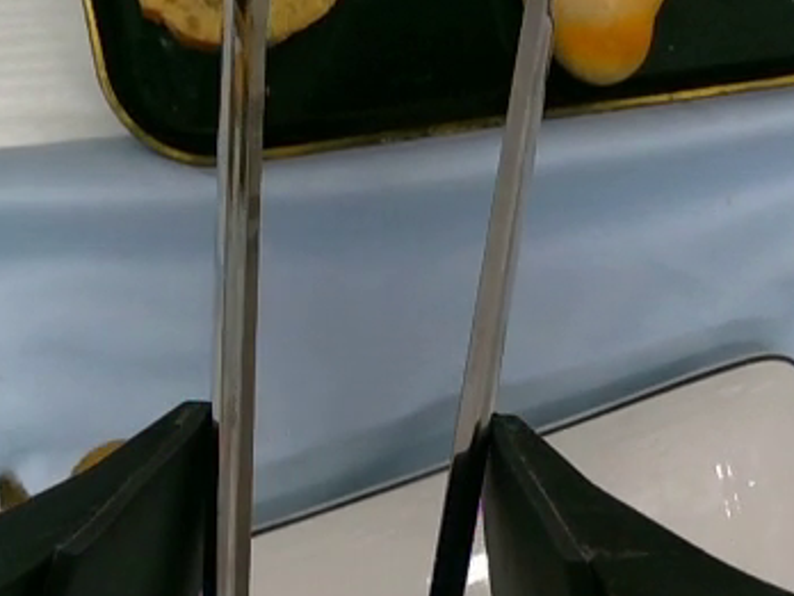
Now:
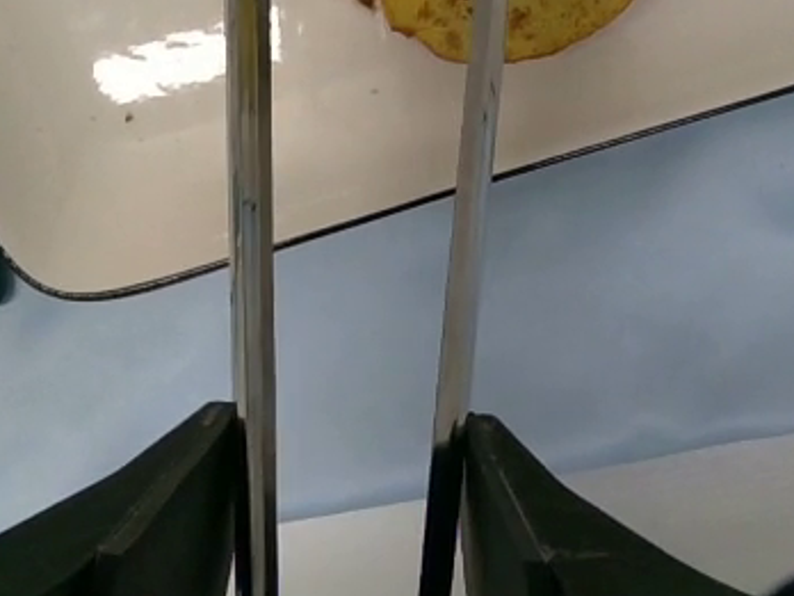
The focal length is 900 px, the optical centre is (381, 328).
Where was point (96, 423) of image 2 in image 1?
out of view
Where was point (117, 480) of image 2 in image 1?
on the gripper
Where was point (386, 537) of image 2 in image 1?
out of view
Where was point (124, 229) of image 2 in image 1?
out of view
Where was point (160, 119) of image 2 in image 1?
out of view
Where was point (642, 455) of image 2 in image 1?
out of view
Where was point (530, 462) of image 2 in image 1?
on the gripper
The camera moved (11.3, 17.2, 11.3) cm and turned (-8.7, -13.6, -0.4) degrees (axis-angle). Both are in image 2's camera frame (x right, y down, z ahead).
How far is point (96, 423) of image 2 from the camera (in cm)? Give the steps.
In image 1: out of view, so can't triangulate
Depth ≈ 24.7 cm
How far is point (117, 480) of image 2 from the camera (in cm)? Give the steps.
In image 1: it moves with the camera, so can't triangulate
Depth ≈ 10.9 cm
